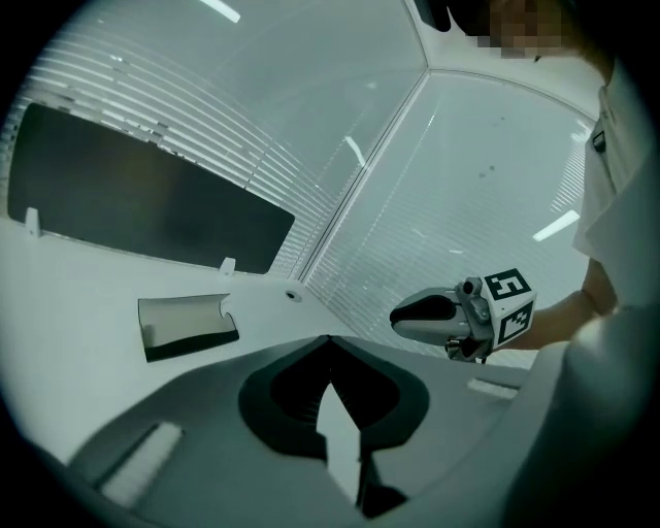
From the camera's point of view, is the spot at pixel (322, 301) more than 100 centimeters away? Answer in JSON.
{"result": false}
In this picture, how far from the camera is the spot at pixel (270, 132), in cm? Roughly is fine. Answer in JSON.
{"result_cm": 33}
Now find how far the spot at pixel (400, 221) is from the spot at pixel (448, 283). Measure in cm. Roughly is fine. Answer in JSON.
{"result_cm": 28}
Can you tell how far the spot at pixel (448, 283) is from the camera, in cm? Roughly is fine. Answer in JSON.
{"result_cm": 44}
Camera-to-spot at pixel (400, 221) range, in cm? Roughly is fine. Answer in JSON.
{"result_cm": 54}
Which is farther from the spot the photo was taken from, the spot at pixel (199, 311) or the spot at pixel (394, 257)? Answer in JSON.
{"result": "spot at pixel (394, 257)"}
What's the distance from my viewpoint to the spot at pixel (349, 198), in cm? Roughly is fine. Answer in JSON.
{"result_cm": 64}
